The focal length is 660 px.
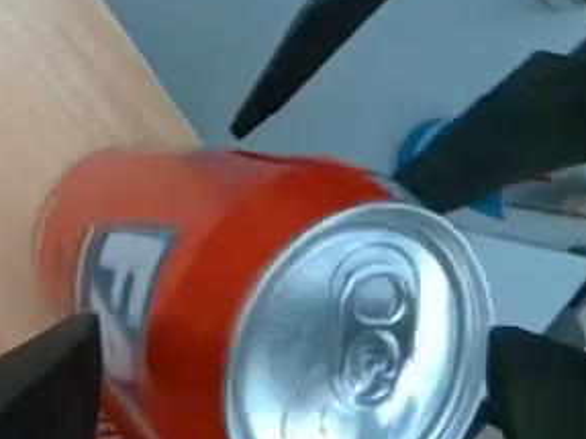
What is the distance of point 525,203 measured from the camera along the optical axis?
0.869 ft

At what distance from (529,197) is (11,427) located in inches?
9.09

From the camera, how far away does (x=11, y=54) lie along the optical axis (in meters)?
0.18

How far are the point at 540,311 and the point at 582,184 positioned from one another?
0.542ft

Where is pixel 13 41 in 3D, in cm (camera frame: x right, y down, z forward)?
(-8.0, -5.1, 18.3)

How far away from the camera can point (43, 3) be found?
0.611ft

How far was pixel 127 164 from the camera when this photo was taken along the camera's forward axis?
0.17m

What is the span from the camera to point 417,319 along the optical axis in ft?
0.38

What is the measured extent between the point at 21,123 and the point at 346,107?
6.10 inches

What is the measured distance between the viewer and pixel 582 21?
1.228 feet

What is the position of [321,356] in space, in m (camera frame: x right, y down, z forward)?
(0.004, 0.022, 0.107)

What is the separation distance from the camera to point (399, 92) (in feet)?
1.04

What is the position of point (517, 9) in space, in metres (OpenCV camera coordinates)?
(0.113, -0.107, 0.349)

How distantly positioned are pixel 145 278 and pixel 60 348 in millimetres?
32

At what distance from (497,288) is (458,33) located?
13.6cm

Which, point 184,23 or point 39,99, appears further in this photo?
point 184,23

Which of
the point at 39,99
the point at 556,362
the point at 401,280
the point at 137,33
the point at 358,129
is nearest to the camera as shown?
the point at 556,362

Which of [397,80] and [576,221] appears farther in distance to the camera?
[397,80]

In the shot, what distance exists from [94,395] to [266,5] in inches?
8.30

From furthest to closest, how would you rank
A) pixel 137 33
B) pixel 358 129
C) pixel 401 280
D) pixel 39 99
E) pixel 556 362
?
pixel 358 129
pixel 137 33
pixel 39 99
pixel 401 280
pixel 556 362

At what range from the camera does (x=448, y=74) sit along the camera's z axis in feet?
1.09

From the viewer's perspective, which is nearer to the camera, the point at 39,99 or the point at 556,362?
the point at 556,362

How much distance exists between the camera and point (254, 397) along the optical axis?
10.1 centimetres
